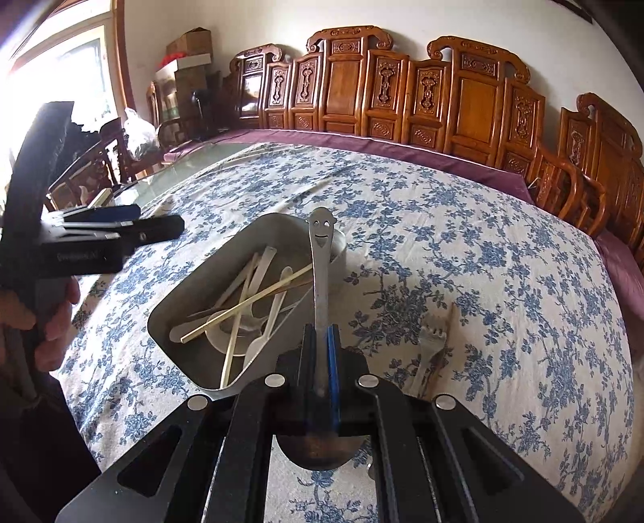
### How far into the scene is the metal tray at (177, 310), counting from the camera?
Seen from the camera, the metal tray at (177, 310) lies at a depth of 22.6 centimeters.

### So how far away from us is the metal spoon at (320, 266) in this picture?
The metal spoon at (320, 266) appears at a camera distance of 14.6 centimeters.

### Could you check which is nearer to the camera, the brown chopstick at (449, 322) or the spot at (284, 168)?
Between the brown chopstick at (449, 322) and the spot at (284, 168), the one closer to the camera is the brown chopstick at (449, 322).

